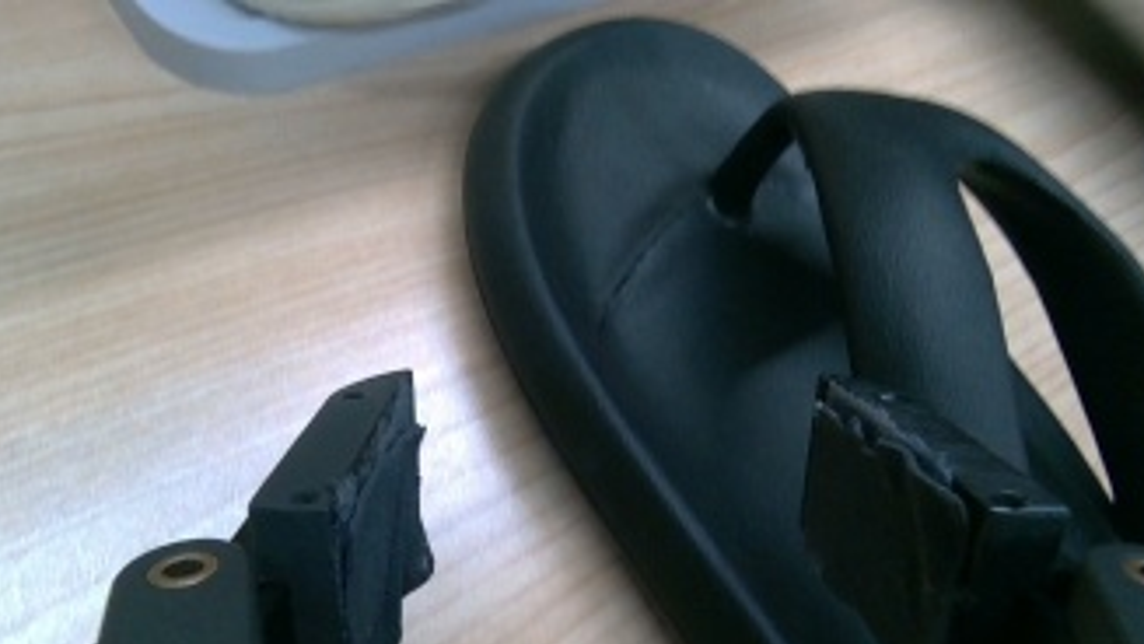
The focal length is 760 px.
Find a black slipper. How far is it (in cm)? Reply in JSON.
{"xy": [725, 253], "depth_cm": 17.7}
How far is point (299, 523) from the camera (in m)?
0.070
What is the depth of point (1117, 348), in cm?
15.7
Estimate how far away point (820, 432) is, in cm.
9.8
